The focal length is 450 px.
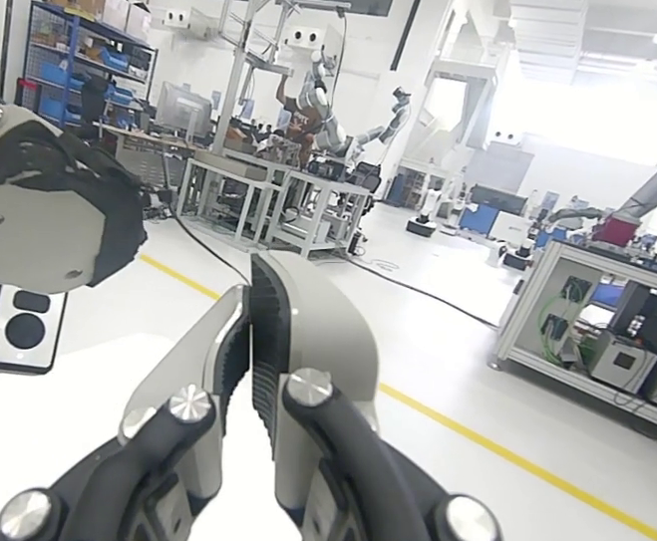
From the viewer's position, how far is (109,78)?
4313mm

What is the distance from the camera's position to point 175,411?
0.260ft

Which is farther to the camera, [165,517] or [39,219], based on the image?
[39,219]

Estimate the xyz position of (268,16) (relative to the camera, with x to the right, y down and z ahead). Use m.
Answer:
(-0.673, -2.661, 4.663)

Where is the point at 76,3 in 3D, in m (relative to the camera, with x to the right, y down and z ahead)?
(-2.501, -2.637, 4.039)

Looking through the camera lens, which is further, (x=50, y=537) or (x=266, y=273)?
(x=266, y=273)

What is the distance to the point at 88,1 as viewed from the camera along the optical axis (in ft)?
13.298

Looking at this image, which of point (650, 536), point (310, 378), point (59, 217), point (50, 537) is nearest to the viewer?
point (50, 537)

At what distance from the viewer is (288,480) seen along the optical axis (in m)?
0.089

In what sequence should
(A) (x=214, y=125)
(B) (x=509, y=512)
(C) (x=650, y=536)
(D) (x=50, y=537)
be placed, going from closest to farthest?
(D) (x=50, y=537) → (B) (x=509, y=512) → (C) (x=650, y=536) → (A) (x=214, y=125)

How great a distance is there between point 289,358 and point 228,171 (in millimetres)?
4027

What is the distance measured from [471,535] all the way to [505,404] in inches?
115.61

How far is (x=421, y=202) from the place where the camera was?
22.700 feet

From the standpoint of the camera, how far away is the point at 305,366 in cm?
9.5

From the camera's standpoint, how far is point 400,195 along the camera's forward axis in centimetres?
699.6

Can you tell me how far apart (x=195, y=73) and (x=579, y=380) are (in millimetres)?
5276

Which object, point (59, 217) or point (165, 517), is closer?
point (165, 517)

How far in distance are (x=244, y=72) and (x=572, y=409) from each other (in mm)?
4471

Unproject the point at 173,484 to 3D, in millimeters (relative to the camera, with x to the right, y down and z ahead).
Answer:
(-28, 39, 75)

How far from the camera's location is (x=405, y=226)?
6754 millimetres

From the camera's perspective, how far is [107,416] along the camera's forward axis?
0.484 meters

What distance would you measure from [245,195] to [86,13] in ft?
7.833

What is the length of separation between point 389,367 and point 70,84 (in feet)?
13.265
